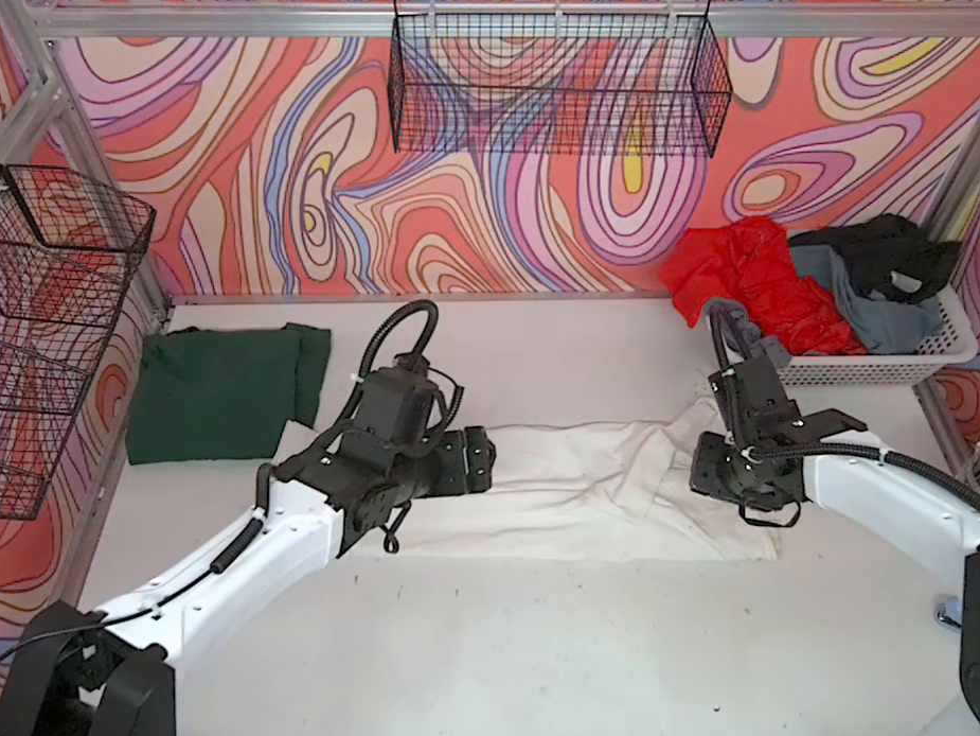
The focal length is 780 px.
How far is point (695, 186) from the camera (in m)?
1.147
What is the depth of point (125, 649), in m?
0.447
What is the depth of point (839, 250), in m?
1.152
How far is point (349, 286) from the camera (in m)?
1.267
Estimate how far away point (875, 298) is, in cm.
110.9
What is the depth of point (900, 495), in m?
0.565
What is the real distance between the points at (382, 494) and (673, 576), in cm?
45.7
